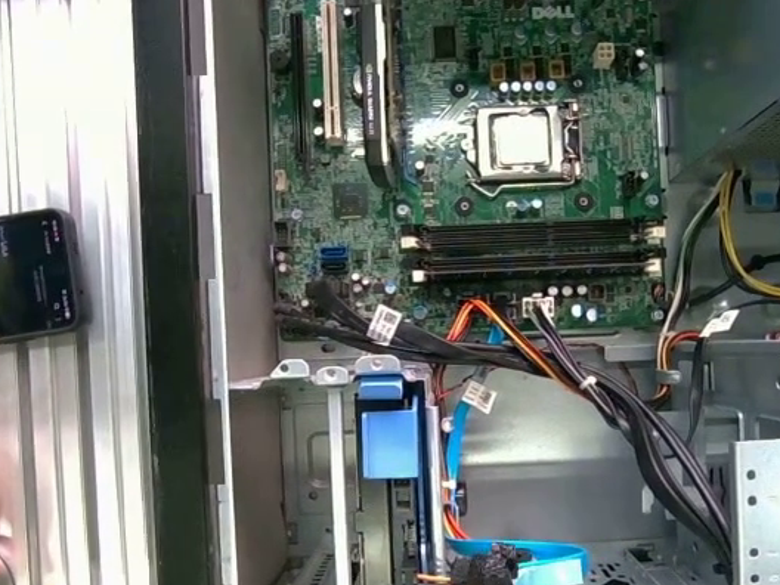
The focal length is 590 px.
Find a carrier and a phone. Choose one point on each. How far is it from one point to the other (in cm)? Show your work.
Carrier: pixel (387, 427), depth ≈ 22.7 cm
Phone: pixel (24, 275), depth ≈ 36.8 cm
Offset across the image ≈ 25.8 cm
Depth offset = 36.8 − 22.7 = 14.1 cm
Distance = √(offset across the image² + depth offset²) = √(25.8² + 14.1²) = 29.4 cm
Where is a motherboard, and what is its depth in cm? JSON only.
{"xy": [474, 141], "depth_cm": 36.6}
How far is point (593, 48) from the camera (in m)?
0.366
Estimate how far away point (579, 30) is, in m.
0.364
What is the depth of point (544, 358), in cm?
31.3
